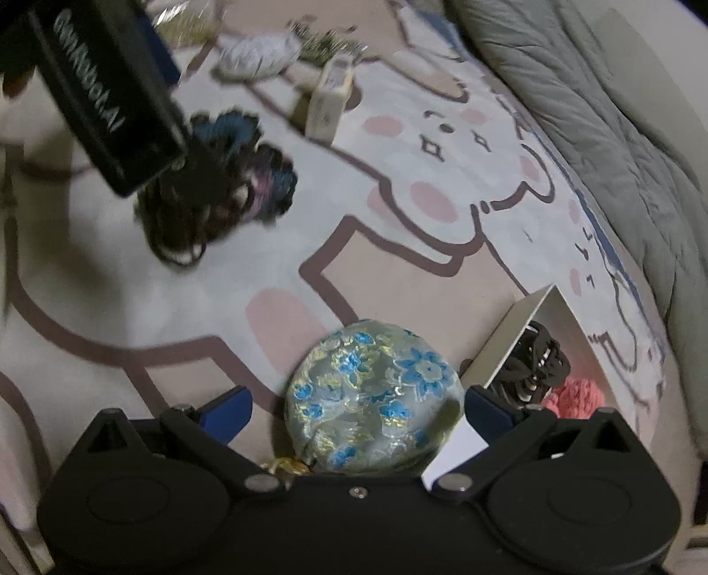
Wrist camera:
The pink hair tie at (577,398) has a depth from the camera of 0.24 meters.
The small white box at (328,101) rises 0.05 meters from the bed.
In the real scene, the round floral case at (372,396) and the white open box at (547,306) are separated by 0.21 meters, point to point.
